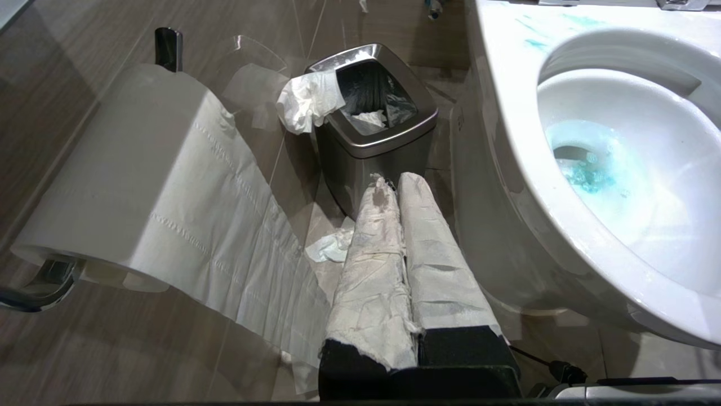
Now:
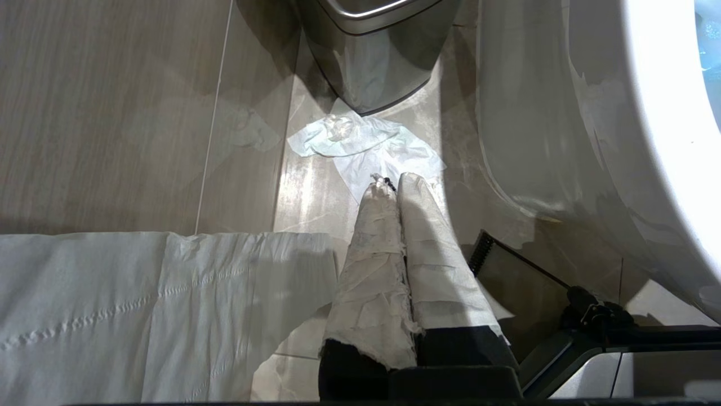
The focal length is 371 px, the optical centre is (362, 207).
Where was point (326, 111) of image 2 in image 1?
[337, 227]
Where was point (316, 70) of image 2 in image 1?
[330, 198]
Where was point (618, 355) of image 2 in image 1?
[583, 389]
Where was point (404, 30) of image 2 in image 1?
[392, 161]
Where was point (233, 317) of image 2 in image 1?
[283, 284]
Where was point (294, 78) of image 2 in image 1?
[314, 204]
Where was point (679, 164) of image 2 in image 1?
[550, 200]
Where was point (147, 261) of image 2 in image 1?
[265, 197]
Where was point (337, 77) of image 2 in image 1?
[346, 202]
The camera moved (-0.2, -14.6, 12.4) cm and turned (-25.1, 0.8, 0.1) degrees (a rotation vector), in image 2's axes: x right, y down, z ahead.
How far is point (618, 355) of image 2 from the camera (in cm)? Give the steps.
Same point in image 1: (583, 389)
Lens distortion: small
Without the rotation = (583, 389) rotated by (25.1, -0.8, -0.1) degrees = (554, 213)
Disparity in y = 213 - 355 = -142 px
Pixels from centre = 213 - 207 = 6 px
Depth = (focal length × move down - pixels from centre × move ahead) / disparity = (371 × (-14.6) - 6 × 12.4) / (-142) = (-5416.6 - 74.4) / (-142) = -5491 / (-142) = 38.7 cm
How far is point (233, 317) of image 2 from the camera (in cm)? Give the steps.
Same point in image 1: (283, 284)
Lens distortion: small
Without the rotation = (283, 284) rotated by (25.1, -0.8, -0.1) degrees = (277, 119)
Disparity in y = 119 - 317 = -198 px
Pixels from centre = 119 - 207 = -88 px
Depth = (focal length × move down - pixels from centre × move ahead) / disparity = (371 × (-14.6) - (-88) × 12.4) / (-198) = (-5416.6 - (-1091.2)) / (-198) = -4325.4 / (-198) = 21.8 cm
